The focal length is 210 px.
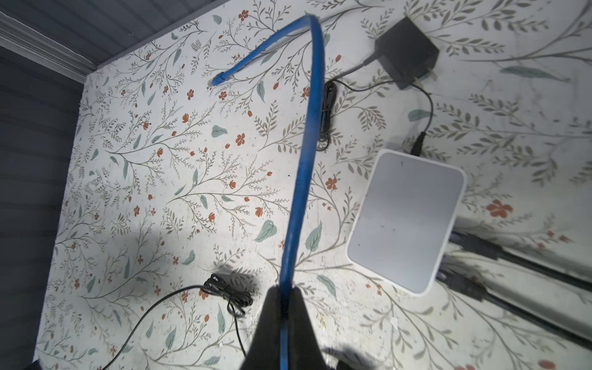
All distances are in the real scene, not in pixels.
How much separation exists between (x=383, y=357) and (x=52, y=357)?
0.612 meters

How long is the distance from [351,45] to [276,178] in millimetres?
173

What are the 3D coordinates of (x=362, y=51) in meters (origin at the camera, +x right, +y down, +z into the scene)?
(0.088, -0.139, 0.239)

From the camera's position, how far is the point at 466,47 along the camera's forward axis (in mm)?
196

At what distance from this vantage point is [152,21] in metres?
0.446

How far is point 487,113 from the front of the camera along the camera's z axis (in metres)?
0.182

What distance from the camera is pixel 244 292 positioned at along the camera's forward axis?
0.806 feet

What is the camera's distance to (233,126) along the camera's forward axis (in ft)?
0.992

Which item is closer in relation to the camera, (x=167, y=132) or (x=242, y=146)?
(x=242, y=146)

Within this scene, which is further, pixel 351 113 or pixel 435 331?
pixel 351 113

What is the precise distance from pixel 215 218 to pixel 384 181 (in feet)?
0.717

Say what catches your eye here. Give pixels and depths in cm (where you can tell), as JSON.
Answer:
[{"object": "blue cable", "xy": [307, 143]}, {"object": "white box", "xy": [407, 221], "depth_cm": 17.6}]

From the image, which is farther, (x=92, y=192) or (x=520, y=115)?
(x=92, y=192)

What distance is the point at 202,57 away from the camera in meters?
0.356

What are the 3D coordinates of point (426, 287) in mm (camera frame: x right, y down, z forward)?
(112, 79, 164)

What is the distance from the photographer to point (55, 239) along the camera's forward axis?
501 mm

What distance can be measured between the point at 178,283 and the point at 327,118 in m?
0.294

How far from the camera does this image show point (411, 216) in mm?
176
